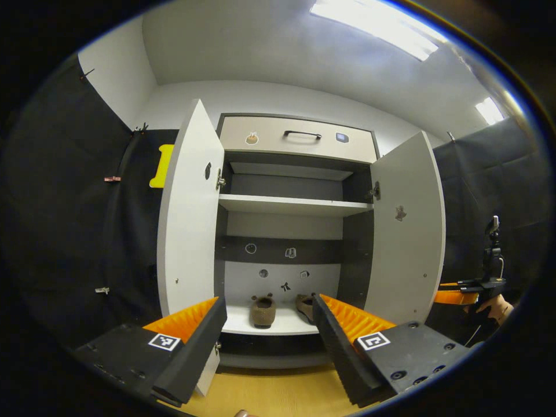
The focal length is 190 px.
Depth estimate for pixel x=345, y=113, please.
Roughly 1428 mm.
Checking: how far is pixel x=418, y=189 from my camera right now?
Roughly 316 mm.
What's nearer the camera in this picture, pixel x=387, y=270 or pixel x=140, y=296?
Pixel x=387, y=270.
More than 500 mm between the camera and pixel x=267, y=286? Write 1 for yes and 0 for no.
1
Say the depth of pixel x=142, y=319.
Roughly 685 mm.
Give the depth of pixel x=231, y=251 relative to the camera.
Roughly 727 mm.
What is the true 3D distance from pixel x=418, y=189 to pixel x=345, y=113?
Roughly 1500 mm.
